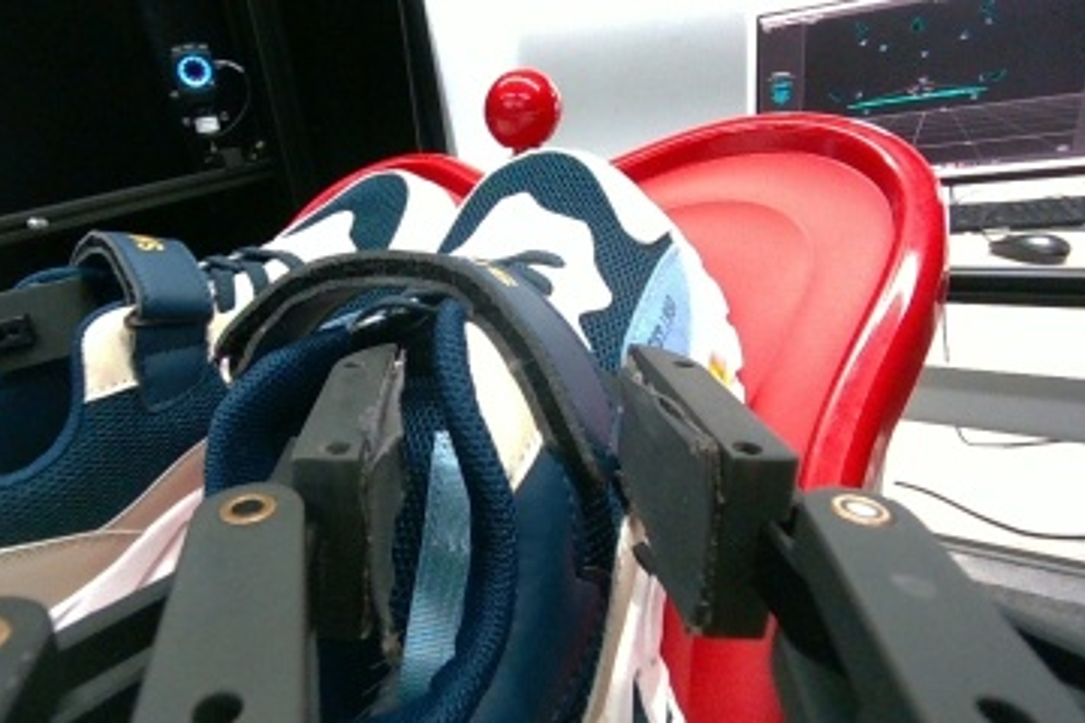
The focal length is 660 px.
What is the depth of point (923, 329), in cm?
17.2
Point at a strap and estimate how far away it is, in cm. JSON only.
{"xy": [176, 284], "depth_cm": 20.2}
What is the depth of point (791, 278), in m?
0.197
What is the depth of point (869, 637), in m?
0.051
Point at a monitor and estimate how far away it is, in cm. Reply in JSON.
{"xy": [965, 73], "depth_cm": 119.7}
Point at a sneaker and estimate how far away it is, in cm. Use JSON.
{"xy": [7, 489], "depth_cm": 17.7}
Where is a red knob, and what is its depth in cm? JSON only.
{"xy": [522, 100], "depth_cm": 25.8}
